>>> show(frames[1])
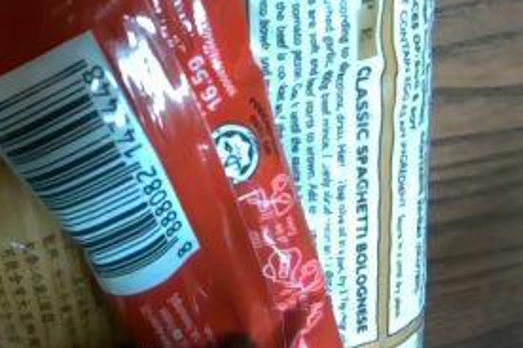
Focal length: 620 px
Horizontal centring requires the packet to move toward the right.
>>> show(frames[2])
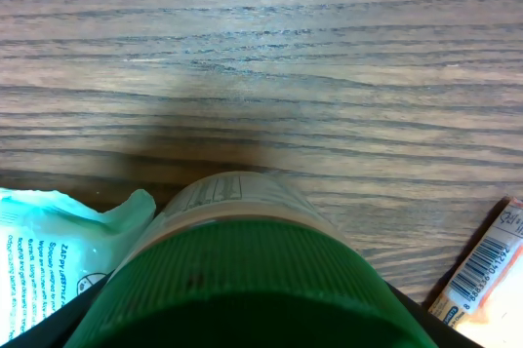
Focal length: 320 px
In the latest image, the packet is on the right.
